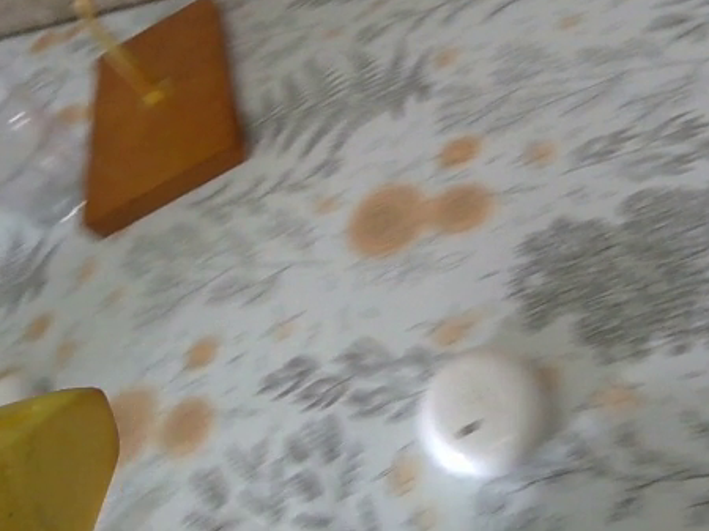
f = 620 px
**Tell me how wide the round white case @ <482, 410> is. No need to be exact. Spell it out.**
Two inches.

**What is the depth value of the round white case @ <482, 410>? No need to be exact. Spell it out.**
Nine inches.

